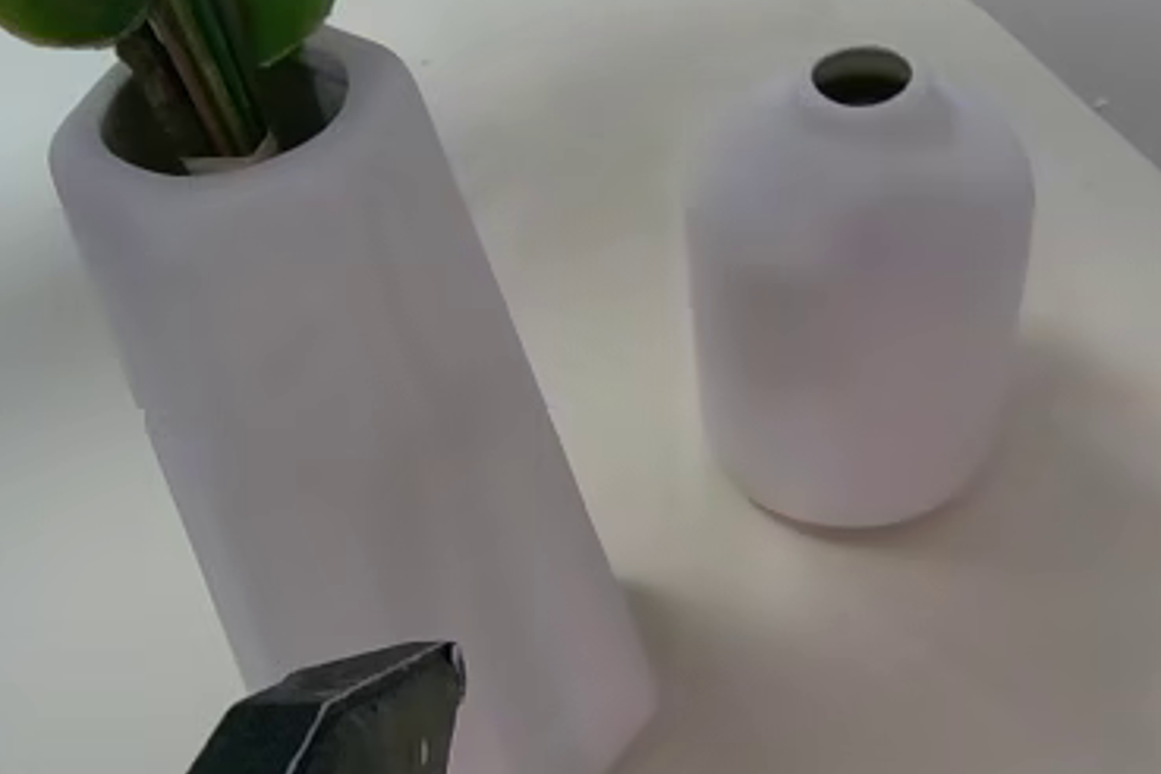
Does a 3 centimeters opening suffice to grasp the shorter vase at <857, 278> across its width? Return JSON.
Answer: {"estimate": false}
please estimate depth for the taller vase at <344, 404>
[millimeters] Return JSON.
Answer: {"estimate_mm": 162}
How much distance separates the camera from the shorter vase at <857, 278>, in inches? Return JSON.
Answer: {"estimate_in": 9.2}
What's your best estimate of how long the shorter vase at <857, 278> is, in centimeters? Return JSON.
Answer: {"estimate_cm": 10.1}
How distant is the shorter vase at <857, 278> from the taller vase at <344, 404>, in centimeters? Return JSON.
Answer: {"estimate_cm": 10.8}
